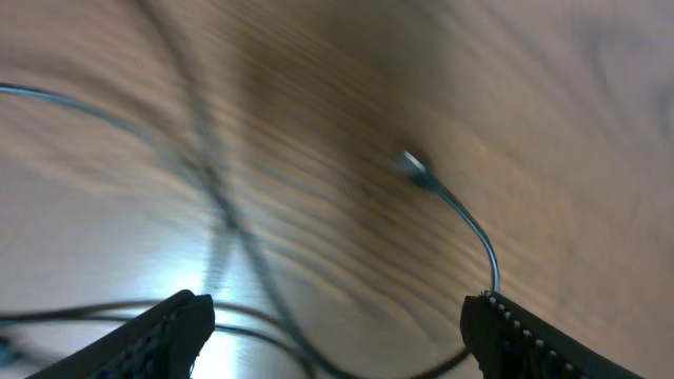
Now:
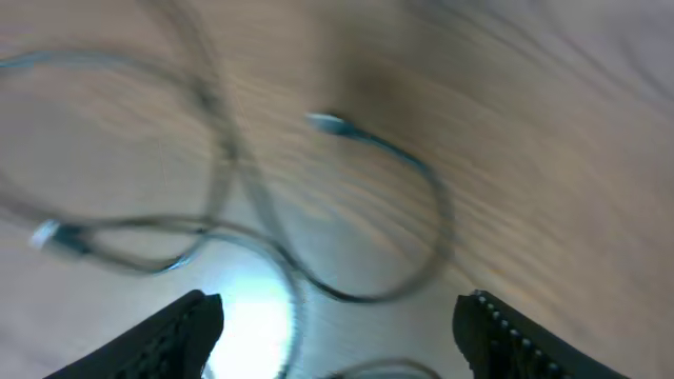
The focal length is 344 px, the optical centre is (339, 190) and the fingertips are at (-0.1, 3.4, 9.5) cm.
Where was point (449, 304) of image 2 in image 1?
out of view
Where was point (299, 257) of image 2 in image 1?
[313, 343]
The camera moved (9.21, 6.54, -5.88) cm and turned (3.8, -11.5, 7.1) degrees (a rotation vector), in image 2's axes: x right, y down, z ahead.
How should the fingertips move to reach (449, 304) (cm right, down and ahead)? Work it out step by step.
Match in image 1: out of view, so can't triangulate
Depth ≈ 28.0 cm
Right of the camera = (x − centre x) × depth / focal length = (449 − 339) × 28.0 / 344 = 9.0 cm
Down from the camera = (y − centre y) × depth / focal length = (304 − 190) × 28.0 / 344 = 9.3 cm
Offset = (right, down, depth) − fingertips = (9.0, 9.3, 28.0) − (-0.1, 3.4, 9.5) = (9.1, 5.9, 18.5) cm
Between the fingers? no
